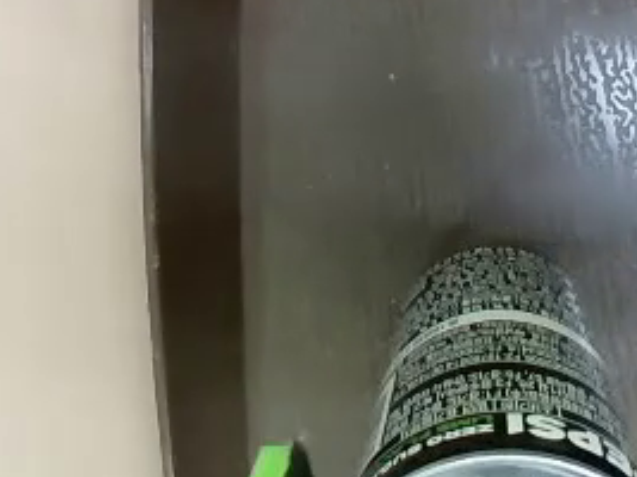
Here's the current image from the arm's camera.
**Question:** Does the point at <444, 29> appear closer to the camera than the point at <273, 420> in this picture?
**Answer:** yes

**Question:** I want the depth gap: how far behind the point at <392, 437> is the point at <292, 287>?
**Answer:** 10.3 centimeters

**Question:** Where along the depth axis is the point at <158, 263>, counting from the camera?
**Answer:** 22.0 centimeters

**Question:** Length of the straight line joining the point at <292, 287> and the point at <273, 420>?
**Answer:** 4.3 centimeters

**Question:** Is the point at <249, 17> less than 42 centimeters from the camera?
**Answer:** yes

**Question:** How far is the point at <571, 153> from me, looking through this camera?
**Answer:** 21.8 centimeters

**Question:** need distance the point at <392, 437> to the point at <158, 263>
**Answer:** 10.1 centimeters

